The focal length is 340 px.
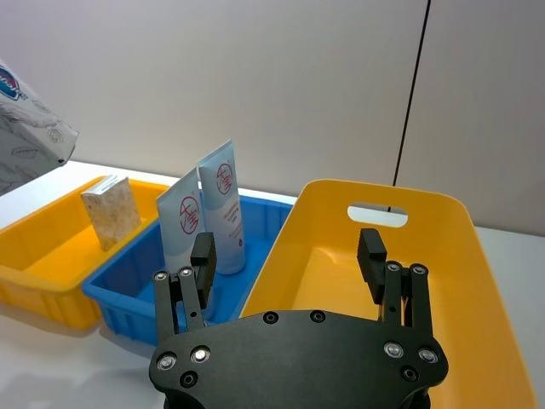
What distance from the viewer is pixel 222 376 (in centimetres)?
10.2

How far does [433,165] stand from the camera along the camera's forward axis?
1.880ft

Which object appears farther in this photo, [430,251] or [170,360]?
[430,251]

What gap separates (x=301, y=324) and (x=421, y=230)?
1.286 feet

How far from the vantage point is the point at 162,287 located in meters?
0.146

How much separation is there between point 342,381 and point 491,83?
547 millimetres

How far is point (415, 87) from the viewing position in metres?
0.524

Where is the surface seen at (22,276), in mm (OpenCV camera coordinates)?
(-275, 80, 363)

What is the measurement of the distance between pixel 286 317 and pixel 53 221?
49.9cm

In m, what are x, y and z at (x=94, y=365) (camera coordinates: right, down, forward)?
(-0.189, 0.172, 0.350)

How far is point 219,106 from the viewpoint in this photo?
63.5 cm

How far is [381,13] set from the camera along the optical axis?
19.27 inches

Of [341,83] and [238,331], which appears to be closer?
[238,331]

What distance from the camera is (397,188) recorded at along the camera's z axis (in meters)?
0.440

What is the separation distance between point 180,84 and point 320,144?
0.946ft

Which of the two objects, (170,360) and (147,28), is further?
(147,28)

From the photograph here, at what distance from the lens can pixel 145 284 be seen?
0.439m
